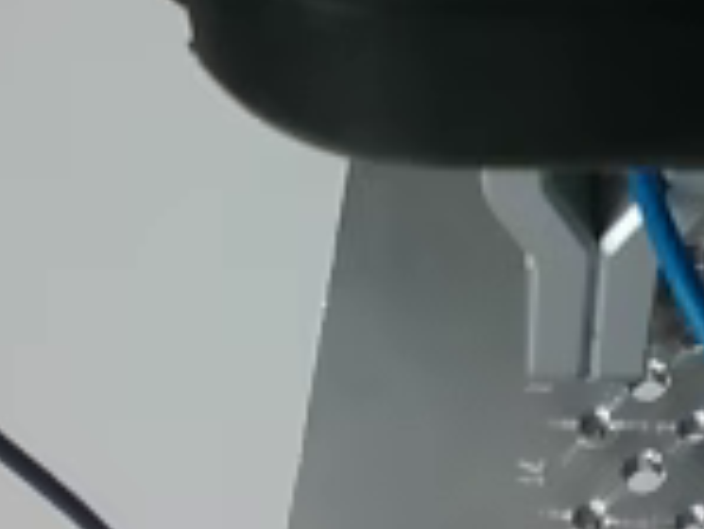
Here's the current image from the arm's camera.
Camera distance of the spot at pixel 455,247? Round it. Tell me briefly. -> The spot at pixel 455,247 is at a depth of 32 centimeters.
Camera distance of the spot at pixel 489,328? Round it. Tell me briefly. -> The spot at pixel 489,328 is at a depth of 31 centimeters.
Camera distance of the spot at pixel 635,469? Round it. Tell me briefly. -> The spot at pixel 635,469 is at a depth of 29 centimeters.
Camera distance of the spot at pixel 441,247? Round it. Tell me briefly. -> The spot at pixel 441,247 is at a depth of 32 centimeters.
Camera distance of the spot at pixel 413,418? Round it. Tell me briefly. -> The spot at pixel 413,418 is at a depth of 30 centimeters.
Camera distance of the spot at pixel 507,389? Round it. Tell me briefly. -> The spot at pixel 507,389 is at a depth of 30 centimeters.
